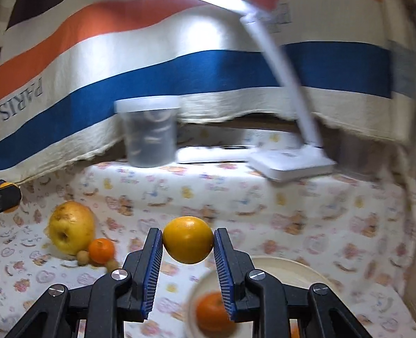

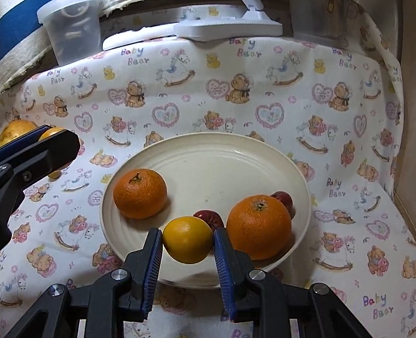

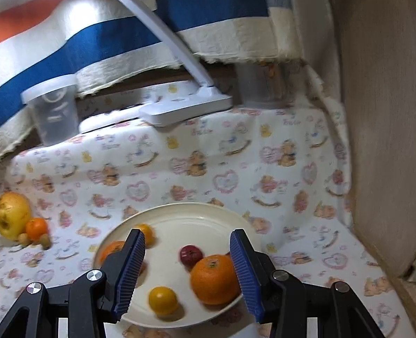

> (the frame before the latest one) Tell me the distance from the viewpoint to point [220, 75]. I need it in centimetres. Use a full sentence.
As far as I can tell, point [220, 75] is 23.6 cm from the camera.
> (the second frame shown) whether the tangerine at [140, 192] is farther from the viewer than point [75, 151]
Yes.
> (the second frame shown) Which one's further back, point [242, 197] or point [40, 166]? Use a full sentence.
Comparing point [242, 197] with point [40, 166], the object at greater depth is point [242, 197].
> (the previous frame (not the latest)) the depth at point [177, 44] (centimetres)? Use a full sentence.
Point [177, 44] is at a depth of 21.9 cm.
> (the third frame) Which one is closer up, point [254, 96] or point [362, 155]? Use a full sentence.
From the camera's viewpoint, the closer of point [254, 96] and point [362, 155] is point [362, 155].
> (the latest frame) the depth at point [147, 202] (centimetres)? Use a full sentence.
From where the picture was taken, point [147, 202] is about 31.6 cm away.
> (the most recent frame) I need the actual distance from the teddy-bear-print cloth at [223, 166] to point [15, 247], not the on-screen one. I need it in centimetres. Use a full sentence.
The Euclidean distance from the teddy-bear-print cloth at [223, 166] to point [15, 247] measures 39.8 cm.
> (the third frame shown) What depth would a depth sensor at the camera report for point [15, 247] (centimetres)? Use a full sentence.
The camera sees point [15, 247] at a depth of 25.1 cm.
